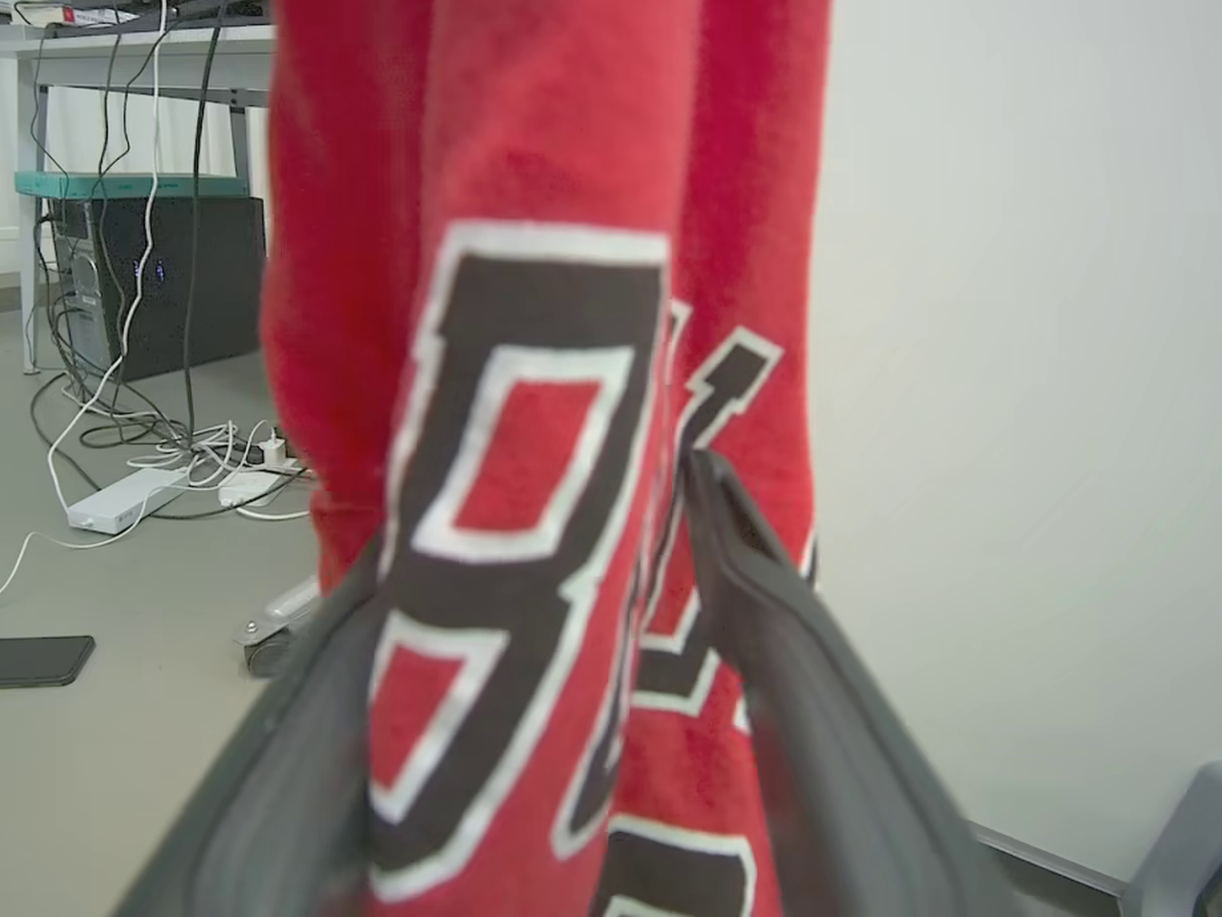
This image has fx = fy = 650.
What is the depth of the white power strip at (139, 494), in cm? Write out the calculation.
Real size ≈ 21.5 cm
Edges: (76, 528), (187, 470)
Size in pixels = √((187 − 76)² + (528 − 470)²) = 125 px
Distance from the camera = focal length × real size / size in pixels = 650 × 21.5 / 125 = 111.8 cm
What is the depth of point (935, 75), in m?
0.476
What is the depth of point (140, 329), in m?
1.665
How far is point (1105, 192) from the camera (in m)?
0.448
